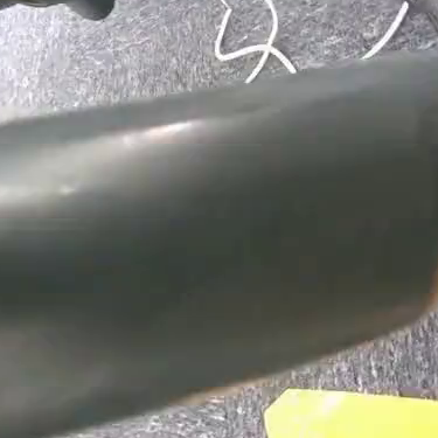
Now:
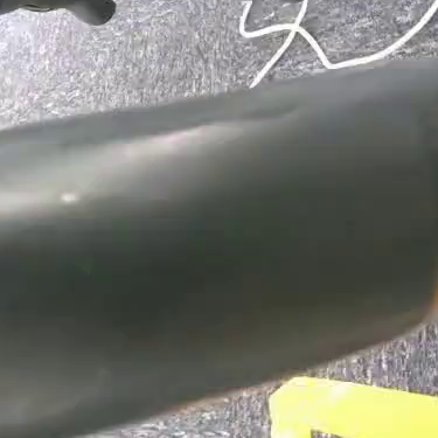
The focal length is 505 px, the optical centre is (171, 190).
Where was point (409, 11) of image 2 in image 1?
[374, 27]
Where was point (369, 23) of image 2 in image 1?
[337, 41]
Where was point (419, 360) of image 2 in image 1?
[407, 364]
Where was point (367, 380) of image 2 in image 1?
[358, 387]
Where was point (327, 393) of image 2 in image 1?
[320, 403]
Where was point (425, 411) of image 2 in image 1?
[416, 414]
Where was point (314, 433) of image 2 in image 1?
out of view
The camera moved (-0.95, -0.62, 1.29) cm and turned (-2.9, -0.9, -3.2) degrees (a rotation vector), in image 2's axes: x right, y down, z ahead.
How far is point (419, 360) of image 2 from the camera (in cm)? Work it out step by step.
Same point in image 1: (407, 364)
Lens distortion: small
Corrected for the turn = (407, 364) rotated by (2.9, 0.9, 3.2) degrees = (403, 350)
Shift in x = 403 - 419 = -16 px
Pixels from centre = 403 - 171 = 232 px
Depth = (focal length × move right - pixels from centre × move ahead) / shift = (505 × (-0.95) - 232 × 1.29) / (-16) = (-479.75 - 299.28) / (-16) = -779.03 / (-16) = 48.7 cm
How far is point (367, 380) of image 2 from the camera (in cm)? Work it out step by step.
Same point in image 1: (358, 387)
Lens distortion: small
Corrected for the turn = (358, 387) rotated by (2.9, 0.9, 3.2) degrees = (353, 369)
Shift in x = 353 - 367 = -14 px
Pixels from centre = 353 - 171 = 182 px
Depth = (focal length × move right - pixels from centre × move ahead) / shift = (505 × (-0.95) - 182 × 1.29) / (-14) = (-479.75 - 234.78) / (-14) = -714.53 / (-14) = 51.0 cm
